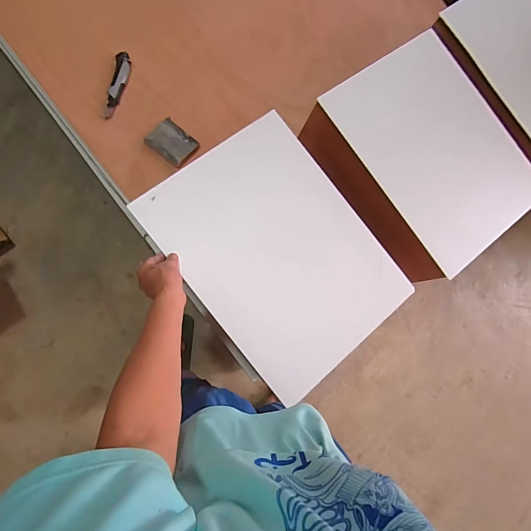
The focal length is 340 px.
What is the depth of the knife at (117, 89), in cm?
85.1
